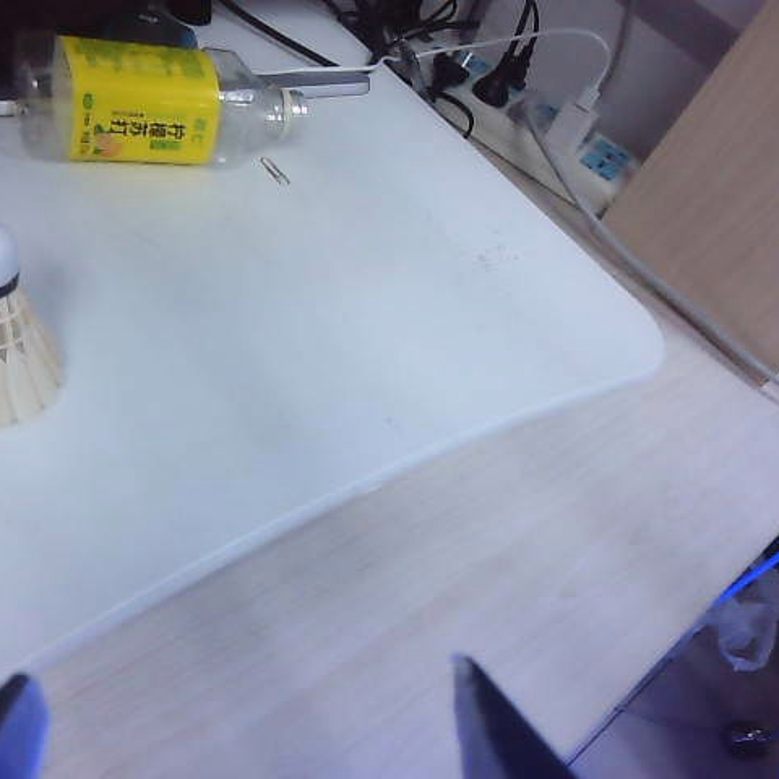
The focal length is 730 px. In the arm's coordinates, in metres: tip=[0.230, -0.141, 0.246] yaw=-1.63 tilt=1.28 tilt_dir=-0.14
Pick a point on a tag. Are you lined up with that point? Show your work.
Tag: pixel (146, 101)
Going straight down, the gripper lands: below the picture
Error right in the picture ≈ -0.061 m
Error up in the picture ≈ 0.358 m
Picture right, in the arm's axes = (cos(yaw), sin(yaw)) = (cos(-1.63), sin(-1.63)) = (-0.059, -0.998)
Picture up, in the arm's axes = (-sin(yaw), cos(yaw)) = (0.998, -0.059)
Move = error right × picture right + error up × picture up = -0.061 × (-0.059, -0.998) + 0.358 × (0.998, -0.059) = (0.361, 0.040) m
New position = tip + move = (0.230, -0.141) + (0.361, 0.040) = (0.591, -0.101) m
Length of the move = √(0.361² + 0.040²) = 0.363 m
Lined up (within 0.02 m)? 0.363 ≥ 0.02, so no
